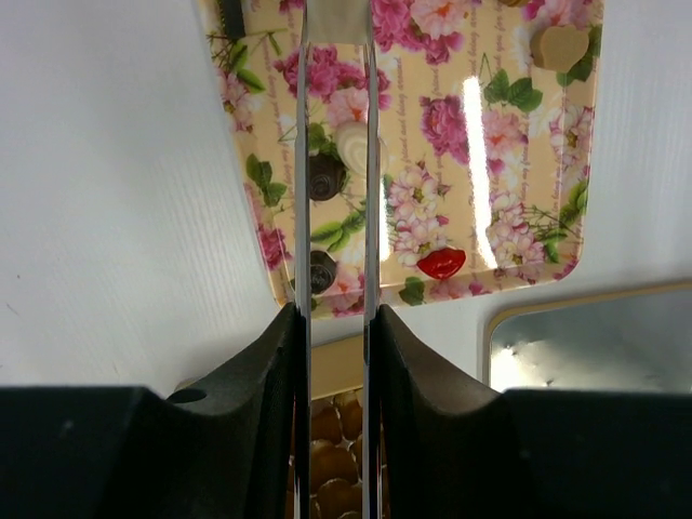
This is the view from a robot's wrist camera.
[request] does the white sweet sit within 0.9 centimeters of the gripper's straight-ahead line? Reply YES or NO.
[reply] NO
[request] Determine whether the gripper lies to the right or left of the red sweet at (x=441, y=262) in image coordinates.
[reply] left
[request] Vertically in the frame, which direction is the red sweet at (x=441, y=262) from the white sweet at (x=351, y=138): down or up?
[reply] down
